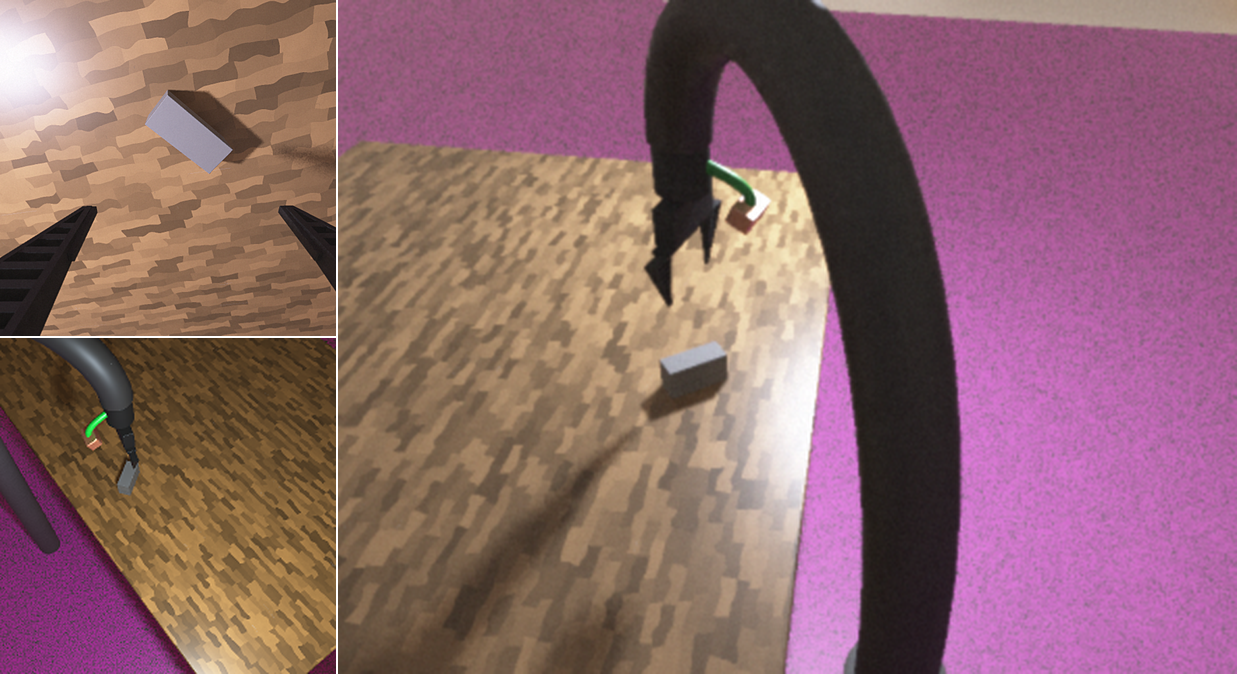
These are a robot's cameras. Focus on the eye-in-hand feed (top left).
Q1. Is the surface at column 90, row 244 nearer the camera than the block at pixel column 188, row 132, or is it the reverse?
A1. The block at pixel column 188, row 132

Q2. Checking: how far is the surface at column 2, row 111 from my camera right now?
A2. 231 millimetres

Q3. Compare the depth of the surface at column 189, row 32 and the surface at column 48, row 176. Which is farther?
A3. The surface at column 48, row 176

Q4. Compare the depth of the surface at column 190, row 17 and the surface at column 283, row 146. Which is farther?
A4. The surface at column 283, row 146

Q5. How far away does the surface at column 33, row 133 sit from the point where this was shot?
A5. 241 millimetres

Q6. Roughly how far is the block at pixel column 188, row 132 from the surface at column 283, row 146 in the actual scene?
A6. 120 millimetres

